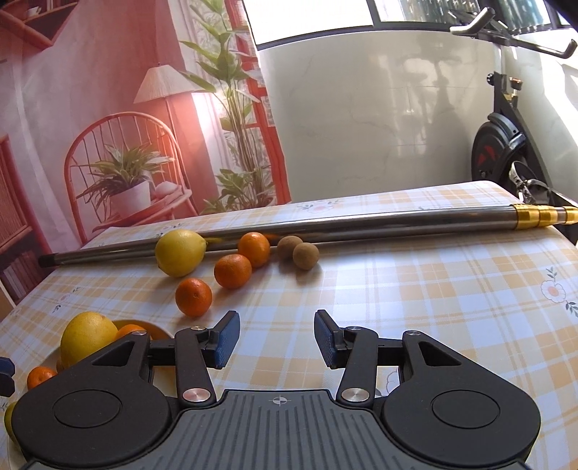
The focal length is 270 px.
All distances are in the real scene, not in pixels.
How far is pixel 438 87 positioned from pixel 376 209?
3.817 feet

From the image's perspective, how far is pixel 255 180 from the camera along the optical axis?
1118 mm

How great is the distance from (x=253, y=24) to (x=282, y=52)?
0.325 meters

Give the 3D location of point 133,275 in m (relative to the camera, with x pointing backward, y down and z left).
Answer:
(-0.349, 0.031, 0.207)

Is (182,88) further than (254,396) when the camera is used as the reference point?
Yes

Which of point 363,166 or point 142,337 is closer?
point 142,337

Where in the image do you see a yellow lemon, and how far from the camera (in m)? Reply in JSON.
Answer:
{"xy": [180, 253], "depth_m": 0.291}

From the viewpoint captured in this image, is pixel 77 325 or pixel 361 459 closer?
pixel 361 459

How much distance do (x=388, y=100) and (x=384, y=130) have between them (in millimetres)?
156

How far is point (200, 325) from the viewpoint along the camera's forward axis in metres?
0.234

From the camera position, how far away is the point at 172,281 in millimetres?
312

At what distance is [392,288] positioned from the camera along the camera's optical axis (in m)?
0.215

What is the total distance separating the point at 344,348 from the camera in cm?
9.1

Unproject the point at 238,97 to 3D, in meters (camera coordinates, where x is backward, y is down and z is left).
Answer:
(-0.963, -0.638, 0.156)

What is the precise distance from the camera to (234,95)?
94.5 centimetres

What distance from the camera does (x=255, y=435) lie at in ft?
0.148

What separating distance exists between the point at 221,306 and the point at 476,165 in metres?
1.268

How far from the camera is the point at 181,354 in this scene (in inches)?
3.04
